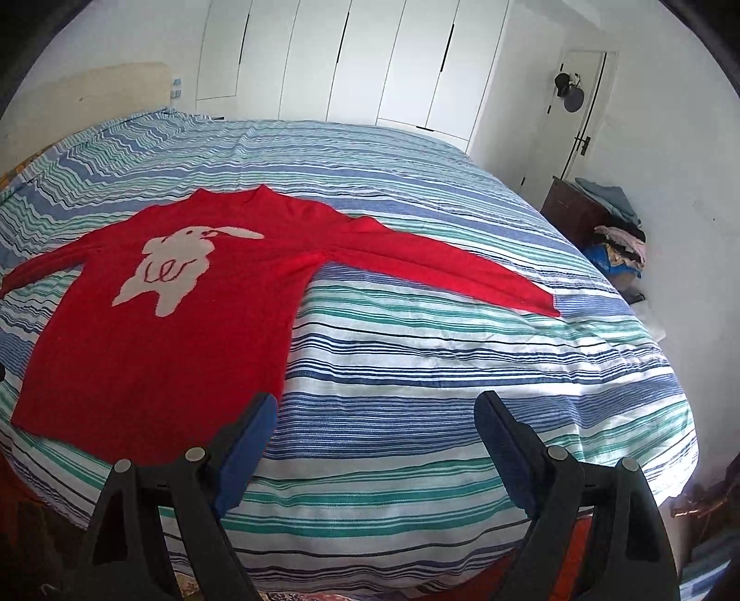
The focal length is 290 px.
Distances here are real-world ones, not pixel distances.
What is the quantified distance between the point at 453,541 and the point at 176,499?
6.64 inches

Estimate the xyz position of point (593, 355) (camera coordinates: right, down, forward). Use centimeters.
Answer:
(31.2, 5.0, 31.5)

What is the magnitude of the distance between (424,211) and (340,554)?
543 millimetres

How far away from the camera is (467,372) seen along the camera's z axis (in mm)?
258

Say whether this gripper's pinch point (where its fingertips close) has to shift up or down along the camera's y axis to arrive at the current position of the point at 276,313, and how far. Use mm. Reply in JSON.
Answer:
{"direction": "up", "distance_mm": 43}

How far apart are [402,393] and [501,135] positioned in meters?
2.71

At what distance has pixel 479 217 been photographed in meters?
0.56

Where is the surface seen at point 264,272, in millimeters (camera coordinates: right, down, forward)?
(-125, -55, 310)

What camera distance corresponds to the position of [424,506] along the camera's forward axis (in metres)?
0.16

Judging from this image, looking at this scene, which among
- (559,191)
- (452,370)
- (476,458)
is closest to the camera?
(476,458)

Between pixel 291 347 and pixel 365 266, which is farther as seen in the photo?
pixel 365 266

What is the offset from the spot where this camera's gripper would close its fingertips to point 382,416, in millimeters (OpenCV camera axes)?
(6, 37, 81)

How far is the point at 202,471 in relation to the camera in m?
0.06

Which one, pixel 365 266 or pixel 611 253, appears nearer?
pixel 365 266

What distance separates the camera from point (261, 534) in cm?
12.7

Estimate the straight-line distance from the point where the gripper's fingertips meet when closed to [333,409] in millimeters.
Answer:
89

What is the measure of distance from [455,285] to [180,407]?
1.081 feet

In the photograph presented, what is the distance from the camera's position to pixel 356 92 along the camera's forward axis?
1.62m

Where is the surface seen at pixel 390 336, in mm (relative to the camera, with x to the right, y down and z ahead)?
(16, 16, 275)

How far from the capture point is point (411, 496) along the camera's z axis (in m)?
0.16

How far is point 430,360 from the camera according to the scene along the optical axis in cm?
26.1

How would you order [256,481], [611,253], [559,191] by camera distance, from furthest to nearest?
[559,191] > [611,253] > [256,481]

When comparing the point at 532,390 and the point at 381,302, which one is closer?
the point at 532,390

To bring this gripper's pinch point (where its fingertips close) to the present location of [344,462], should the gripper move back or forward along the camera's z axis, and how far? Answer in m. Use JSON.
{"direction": "forward", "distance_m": 0.048}

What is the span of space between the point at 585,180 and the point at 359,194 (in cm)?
208.7

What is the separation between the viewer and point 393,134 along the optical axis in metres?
1.23

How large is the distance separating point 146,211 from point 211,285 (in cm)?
32.2
